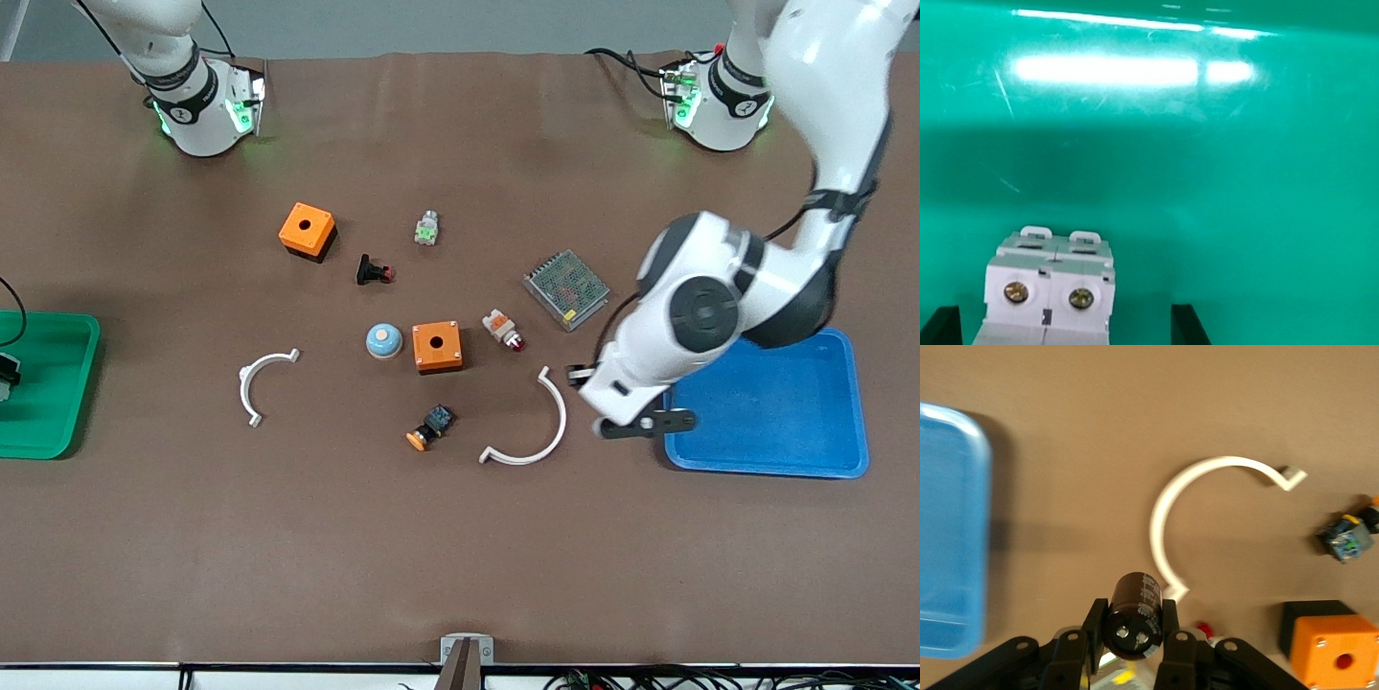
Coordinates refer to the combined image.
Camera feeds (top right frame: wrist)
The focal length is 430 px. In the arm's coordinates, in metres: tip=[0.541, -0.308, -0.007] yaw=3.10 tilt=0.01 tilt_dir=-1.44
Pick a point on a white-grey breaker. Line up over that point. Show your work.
White-grey breaker: at (1045, 333)
Going straight down, the gripper lands at: (1065, 318)
Error right in the picture ≈ -0.003 m
Error up in the picture ≈ 0.018 m (measured in the arm's xy plane; from this camera angle, the point appears below the landing spot)
Picture right, in the arm's axes = (cos(yaw), sin(yaw)) = (cos(3.10), sin(3.10)) = (-0.999, 0.042)
Picture up, in the arm's axes = (-sin(yaw), cos(yaw)) = (-0.042, -0.999)
Move = error right × picture right + error up × picture up = -0.003 × (-0.999, 0.042) + 0.018 × (-0.042, -0.999) = (0.002, -0.018) m
Goal = tip + move = (0.541, -0.308) + (0.002, -0.018) = (0.543, -0.326) m
Distance to move = √(0.002² + (-0.018)²) = 0.018 m
Lined up before the move (within 0.02 m)? 0.018 < 0.02, so yes
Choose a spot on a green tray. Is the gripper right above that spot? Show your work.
Green tray: at (1091, 117)
Going straight down, the gripper lands at: (1065, 318)
Error right in the picture ≈ 0.011 m
Error up in the picture ≈ 0.077 m
Picture right, in the arm's axes = (cos(yaw), sin(yaw)) = (cos(3.10), sin(3.10)) = (-0.999, 0.042)
Picture up, in the arm's axes = (-sin(yaw), cos(yaw)) = (-0.042, -0.999)
Move = error right × picture right + error up × picture up = 0.011 × (-0.999, 0.042) + 0.077 × (-0.042, -0.999) = (-0.014, -0.076) m
Goal = tip + move = (0.541, -0.308) + (-0.014, -0.076) = (0.527, -0.384) m
Distance to move = √((-0.014)² + (-0.076)²) = 0.077 m
Lined up (within 0.02 m)? 0.077 ≥ 0.02, so no
